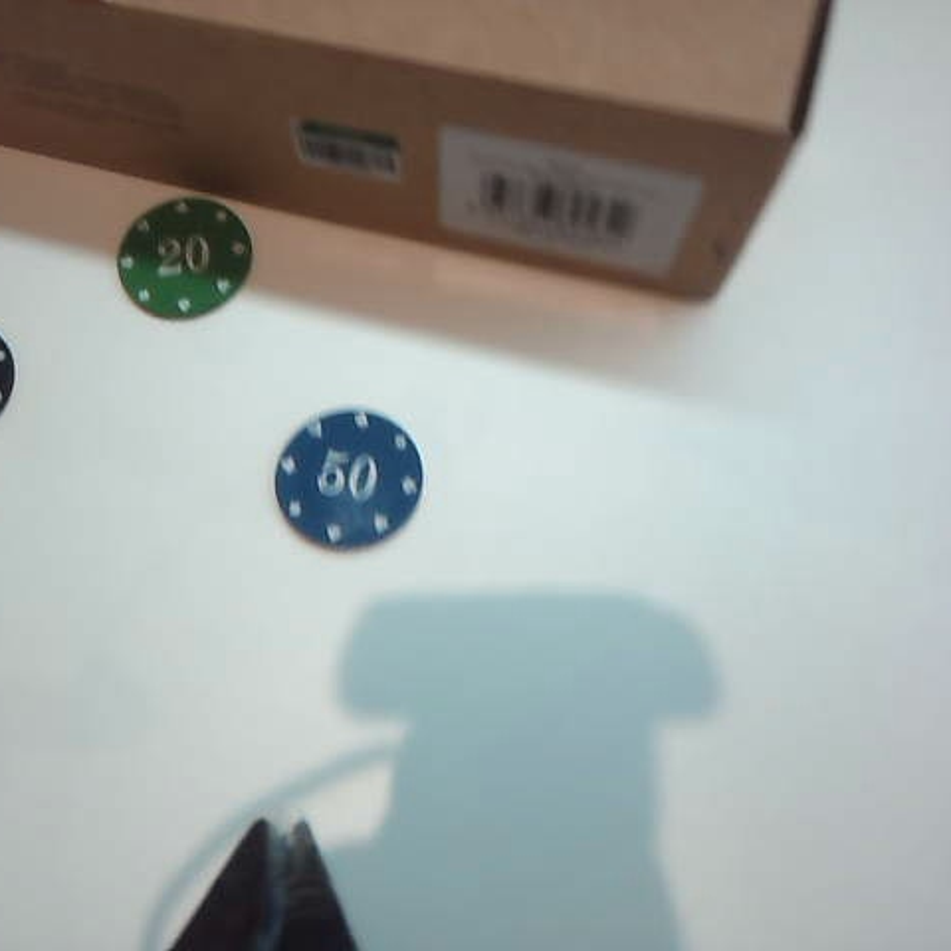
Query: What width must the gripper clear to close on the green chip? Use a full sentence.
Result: To fit around the green chip, the fingers should spread 3.8 centimeters.
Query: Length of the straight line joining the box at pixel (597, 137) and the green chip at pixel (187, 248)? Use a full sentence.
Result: Between the box at pixel (597, 137) and the green chip at pixel (187, 248), the distance is 12.0 centimeters.
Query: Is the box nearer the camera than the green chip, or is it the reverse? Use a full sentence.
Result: Between the box and the green chip, the one more in the foreground is the box.
